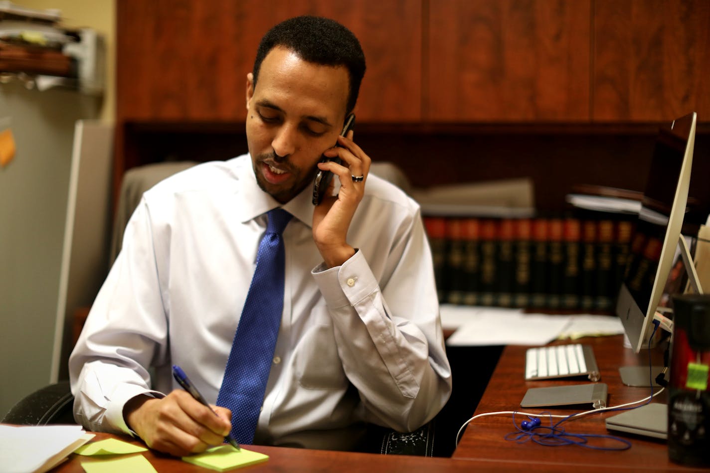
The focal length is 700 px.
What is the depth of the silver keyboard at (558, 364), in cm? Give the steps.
Opposite edges: (525, 361), (596, 362)
Actual size ≈ 15.0 cm
Size in the image = sqrt((596 - 525)^2 + (362 - 361)^2) = 71 px
Depth = focal length * actual size / size in the image = 700 * 15.0 / 71 = 147.9 cm
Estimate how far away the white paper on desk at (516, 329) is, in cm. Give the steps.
Opposite edges: (457, 329), (564, 329)
Actual size ≈ 29.8 cm
Size in the image = 564 - 457 = 107 px
Depth = focal length * actual size / size in the image = 700 * 29.8 / 107 = 195.0 cm
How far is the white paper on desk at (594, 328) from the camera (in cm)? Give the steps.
Opposite edges: (557, 337), (624, 329)
Actual size ≈ 18.7 cm
Size in the image = sqrt((624 - 557)^2 + (337 - 329)^2) = 67 px
Depth = focal length * actual size / size in the image = 700 * 18.7 / 67 = 195.4 cm
